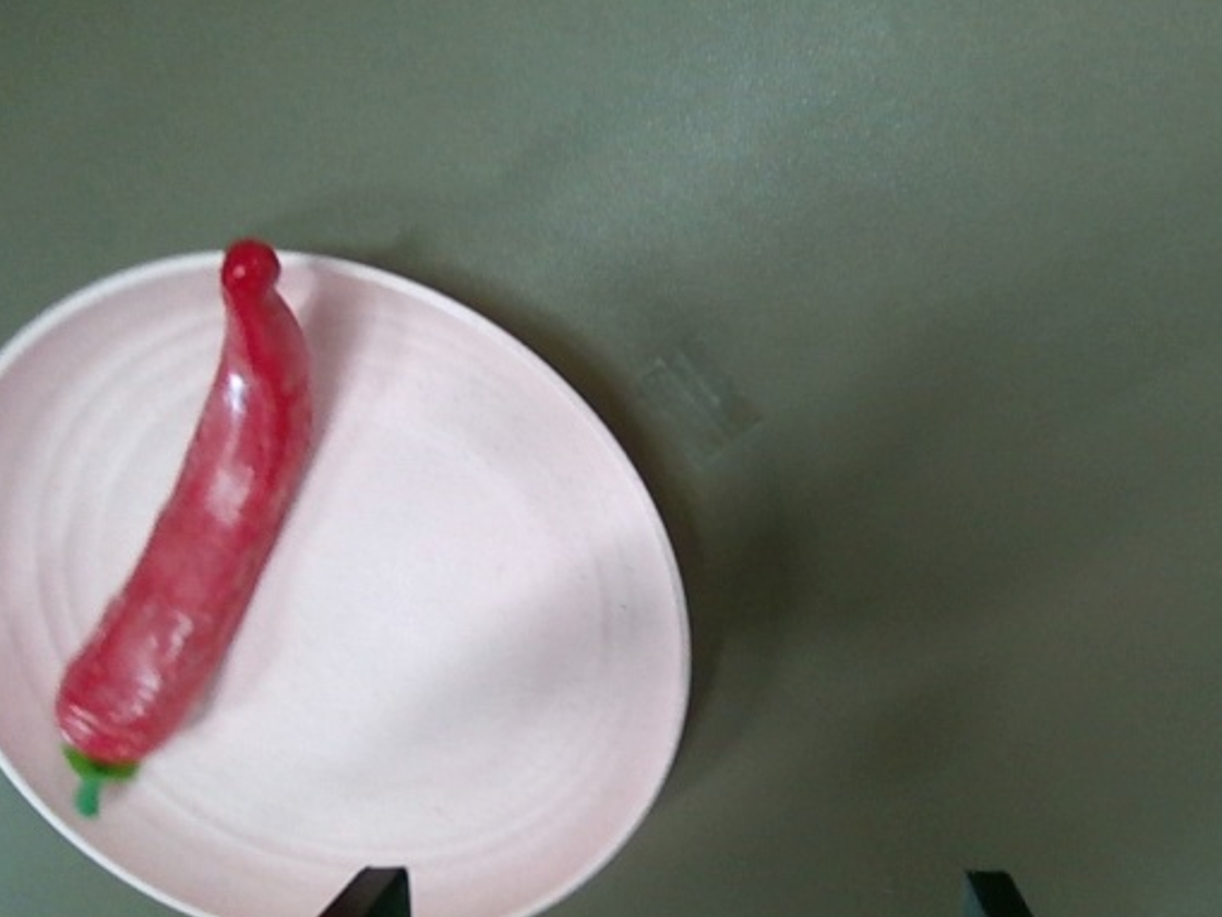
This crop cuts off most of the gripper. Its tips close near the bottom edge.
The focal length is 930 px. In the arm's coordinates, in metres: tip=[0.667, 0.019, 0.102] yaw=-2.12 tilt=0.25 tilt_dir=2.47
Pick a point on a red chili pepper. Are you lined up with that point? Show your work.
Red chili pepper: at (142, 673)
Where the gripper would land: (724, 626)
Error right in the picture ≈ -0.151 m
Error up in the picture ≈ 0.003 m
Picture right, in the arm's axes = (cos(yaw), sin(yaw)) = (cos(-2.12), sin(-2.12)) = (-0.522, -0.853)
Picture up, in the arm's axes = (-sin(yaw), cos(yaw)) = (0.853, -0.522)
Move = error right × picture right + error up × picture up = -0.151 × (-0.522, -0.853) + 0.003 × (0.853, -0.522) = (0.081, 0.127) m
Target = tip + move = (0.667, 0.019) + (0.081, 0.127) = (0.748, 0.146) m
Length of the move = √(0.081² + 0.127²) = 0.151 m
Lined up (within 0.02 m)? 0.151 ≥ 0.02, so no
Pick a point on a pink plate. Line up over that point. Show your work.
Pink plate: at (450, 697)
Where the gripper would land: (724, 626)
Error right in the picture ≈ -0.080 m
Error up in the picture ≈ -0.019 m
Picture right, in the arm's axes = (cos(yaw), sin(yaw)) = (cos(-2.12), sin(-2.12)) = (-0.522, -0.853)
Picture up, in the arm's axes = (-sin(yaw), cos(yaw)) = (0.853, -0.522)
Move = error right × picture right + error up × picture up = -0.080 × (-0.522, -0.853) + (-0.019) × (0.853, -0.522) = (0.026, 0.078) m
Target = tip + move = (0.667, 0.019) + (0.026, 0.078) = (0.693, 0.097) m
Length of the move = √(0.026² + 0.078²) = 0.082 m
Lined up to begin with (within 0.02 m)? 0.082 ≥ 0.02, so no
